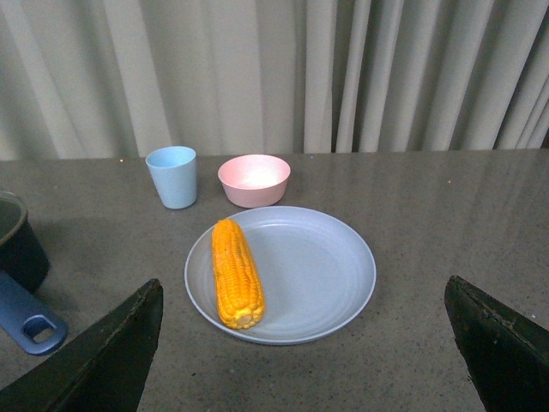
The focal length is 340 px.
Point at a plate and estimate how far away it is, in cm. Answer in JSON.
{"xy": [317, 267], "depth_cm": 42.3}
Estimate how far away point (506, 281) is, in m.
0.41
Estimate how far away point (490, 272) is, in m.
0.42
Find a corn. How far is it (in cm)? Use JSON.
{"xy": [236, 271], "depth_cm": 36.0}
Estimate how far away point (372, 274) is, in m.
0.38
